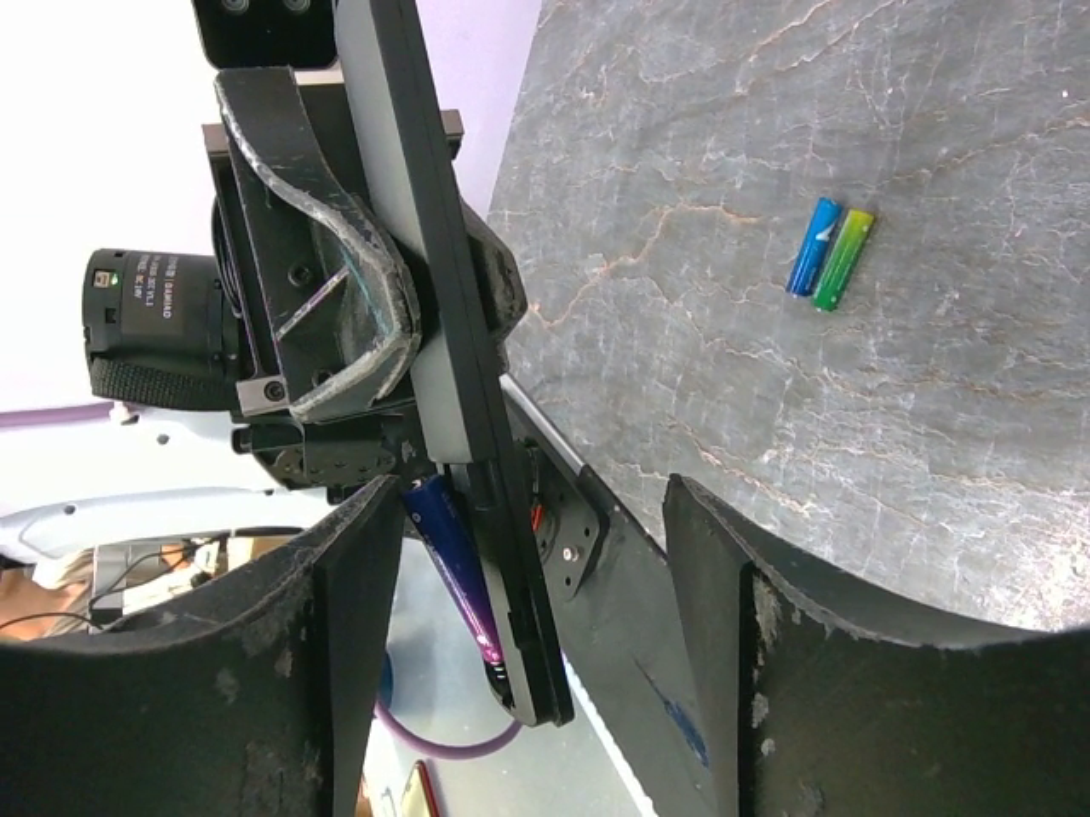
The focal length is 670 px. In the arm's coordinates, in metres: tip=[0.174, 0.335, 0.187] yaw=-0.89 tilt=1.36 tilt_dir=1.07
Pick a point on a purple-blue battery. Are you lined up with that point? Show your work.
Purple-blue battery: pixel (826, 213)
Going straight down, the gripper lands at: (532, 491)
Offset right in the image ≈ -0.032 m (measured parallel to the ground, though from here the point appears right of the landing spot)
Offset up in the image ≈ 0.132 m
Image right, in the arm's axes = (cos(yaw), sin(yaw)) = (cos(-0.89), sin(-0.89)) = (0.629, -0.777)
Image up, in the arm's axes = (-sin(yaw), cos(yaw)) = (0.777, 0.629)
Move = offset right × image right + offset up × image up = -0.032 × (0.629, -0.777) + 0.132 × (0.777, 0.629) = (0.082, 0.108) m
Target = tip + move = (0.174, 0.335) + (0.082, 0.108) = (0.256, 0.443) m
Length of the move = √(0.082² + 0.108²) = 0.136 m
Lined up (within 0.02 m)? 0.136 ≥ 0.02, so no
